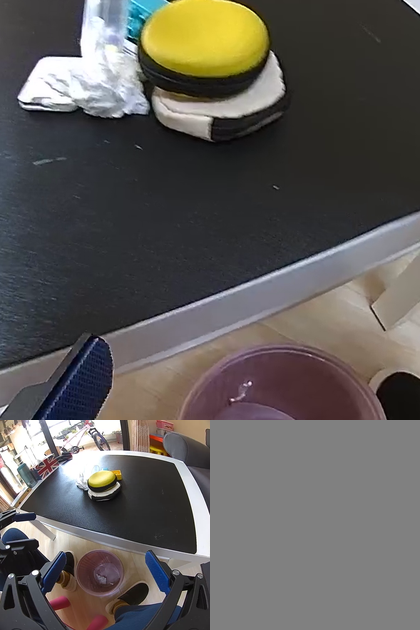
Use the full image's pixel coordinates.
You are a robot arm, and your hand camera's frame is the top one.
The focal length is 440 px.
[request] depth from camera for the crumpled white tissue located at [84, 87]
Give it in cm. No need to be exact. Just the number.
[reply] 22
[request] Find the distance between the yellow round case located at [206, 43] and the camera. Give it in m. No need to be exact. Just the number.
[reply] 0.23
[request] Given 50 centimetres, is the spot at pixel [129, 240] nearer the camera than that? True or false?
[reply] true
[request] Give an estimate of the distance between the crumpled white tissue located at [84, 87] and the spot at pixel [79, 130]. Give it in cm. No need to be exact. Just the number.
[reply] 3
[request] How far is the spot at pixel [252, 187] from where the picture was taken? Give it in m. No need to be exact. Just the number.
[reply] 0.23
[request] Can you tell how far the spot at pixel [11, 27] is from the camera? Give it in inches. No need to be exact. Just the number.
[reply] 12
